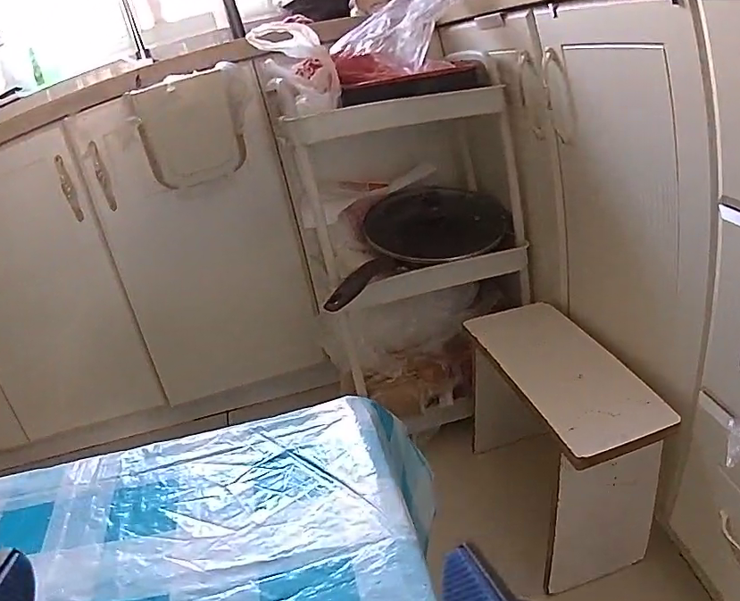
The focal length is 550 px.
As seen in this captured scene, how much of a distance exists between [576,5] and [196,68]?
63.6 centimetres

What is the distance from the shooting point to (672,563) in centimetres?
68.5

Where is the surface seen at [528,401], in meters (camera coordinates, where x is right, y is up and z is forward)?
(0.212, -0.123, 0.696)

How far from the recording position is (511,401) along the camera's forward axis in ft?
3.097

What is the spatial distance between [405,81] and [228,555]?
733 mm

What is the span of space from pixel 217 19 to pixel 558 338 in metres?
1.264

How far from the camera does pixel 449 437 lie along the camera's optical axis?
3.404 feet

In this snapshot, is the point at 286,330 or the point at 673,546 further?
the point at 286,330

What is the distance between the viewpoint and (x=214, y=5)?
56.04 inches

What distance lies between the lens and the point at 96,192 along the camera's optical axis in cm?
95.4

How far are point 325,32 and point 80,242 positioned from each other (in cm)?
62.1

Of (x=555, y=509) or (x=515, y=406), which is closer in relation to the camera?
(x=555, y=509)

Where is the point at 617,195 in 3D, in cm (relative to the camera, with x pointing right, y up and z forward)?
(33.8, 15.2, 68.4)

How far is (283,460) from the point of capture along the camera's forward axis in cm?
38.2

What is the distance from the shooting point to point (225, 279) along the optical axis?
108.2 centimetres

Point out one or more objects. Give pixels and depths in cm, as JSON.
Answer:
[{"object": "white stool", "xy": [578, 416], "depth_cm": 64.4}]

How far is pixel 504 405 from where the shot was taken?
944 mm

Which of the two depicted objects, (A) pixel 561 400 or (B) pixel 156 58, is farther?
(B) pixel 156 58
